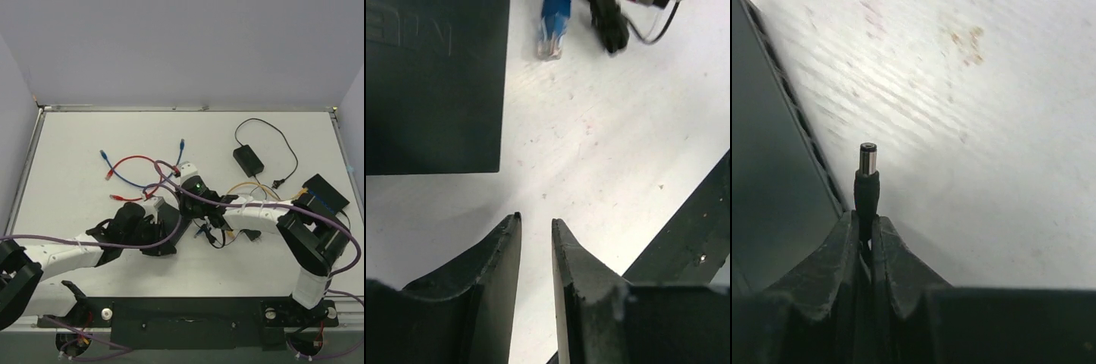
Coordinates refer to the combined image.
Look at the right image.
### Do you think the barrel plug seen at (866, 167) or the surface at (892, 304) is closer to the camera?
The surface at (892, 304)

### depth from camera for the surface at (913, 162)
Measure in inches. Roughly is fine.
About 7in

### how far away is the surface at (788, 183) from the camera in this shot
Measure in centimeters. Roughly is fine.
About 15cm

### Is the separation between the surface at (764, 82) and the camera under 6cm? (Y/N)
N

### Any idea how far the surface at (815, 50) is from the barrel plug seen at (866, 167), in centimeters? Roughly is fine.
About 7cm

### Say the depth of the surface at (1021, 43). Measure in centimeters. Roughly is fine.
About 17cm

